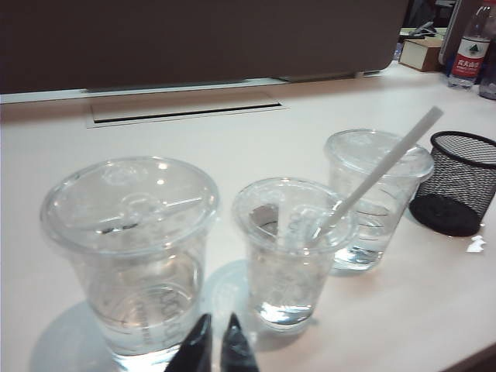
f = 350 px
<question>open gripper how much for the small cup at (280,212) (centimeters)?</question>
<answer>roughly 7.8 centimetres</answer>
<question>Need the small cup at (280,212)'s length. Give it in centimeters.</question>
<answer>roughly 11.2 centimetres</answer>
<question>For this photo, is the small cup at (280,212) or the straw closer to the camera?</question>
<answer>the straw</answer>
